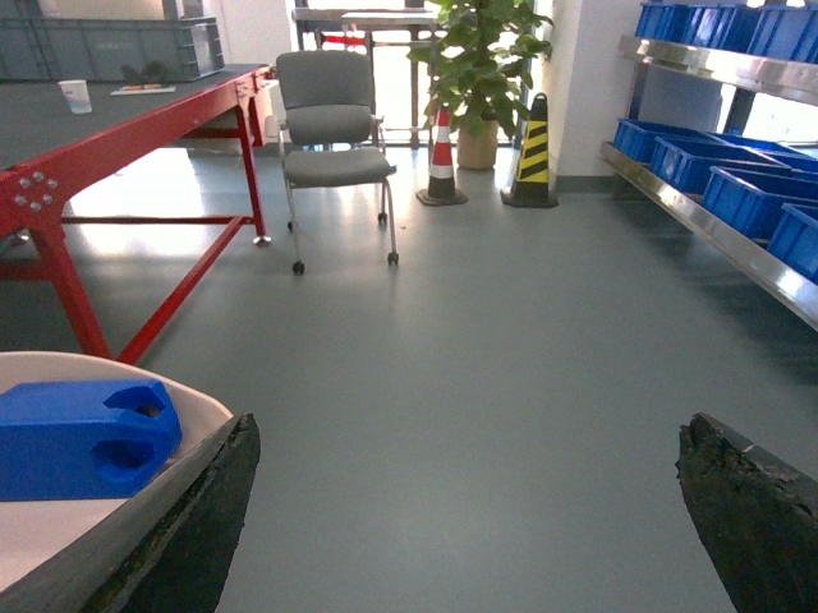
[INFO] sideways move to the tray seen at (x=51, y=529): Left by 186 mm.
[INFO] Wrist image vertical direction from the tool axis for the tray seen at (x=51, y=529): Down.
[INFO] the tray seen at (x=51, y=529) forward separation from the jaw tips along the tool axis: 77 mm.
